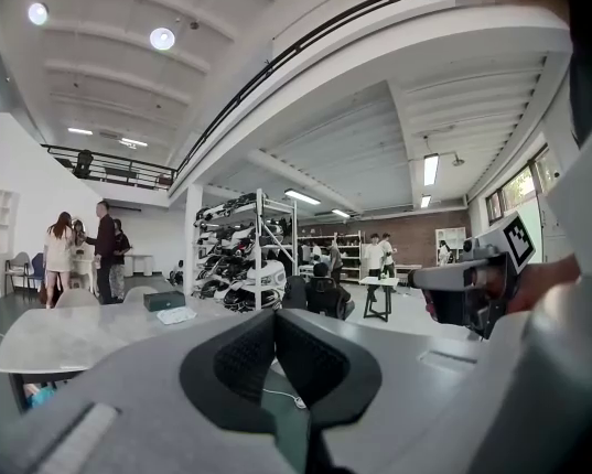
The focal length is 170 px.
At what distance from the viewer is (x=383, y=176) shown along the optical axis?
338.7 cm

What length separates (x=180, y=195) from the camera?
138.48 inches

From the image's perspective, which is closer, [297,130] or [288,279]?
[288,279]

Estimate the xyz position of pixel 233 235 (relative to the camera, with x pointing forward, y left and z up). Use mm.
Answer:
(1946, 769, 17)

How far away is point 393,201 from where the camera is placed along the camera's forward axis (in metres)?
5.094

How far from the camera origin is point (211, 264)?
7.860ft

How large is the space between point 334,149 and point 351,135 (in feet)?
1.338

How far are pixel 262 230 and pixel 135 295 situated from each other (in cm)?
127.1

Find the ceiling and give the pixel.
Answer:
(254, 15)

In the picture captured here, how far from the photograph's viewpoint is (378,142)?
2208 millimetres

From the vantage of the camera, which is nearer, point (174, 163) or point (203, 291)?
point (203, 291)

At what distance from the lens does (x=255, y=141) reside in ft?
5.806

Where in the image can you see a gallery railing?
(108, 176)

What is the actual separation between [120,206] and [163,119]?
12.612 ft

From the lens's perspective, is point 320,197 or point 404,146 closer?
point 404,146

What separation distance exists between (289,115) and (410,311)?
166.21 inches

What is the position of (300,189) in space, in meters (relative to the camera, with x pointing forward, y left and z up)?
(4.052, -0.123, 1.194)

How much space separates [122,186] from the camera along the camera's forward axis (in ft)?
10.095

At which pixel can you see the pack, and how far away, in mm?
(178, 314), 731 mm

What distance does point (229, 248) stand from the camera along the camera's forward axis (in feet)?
6.128
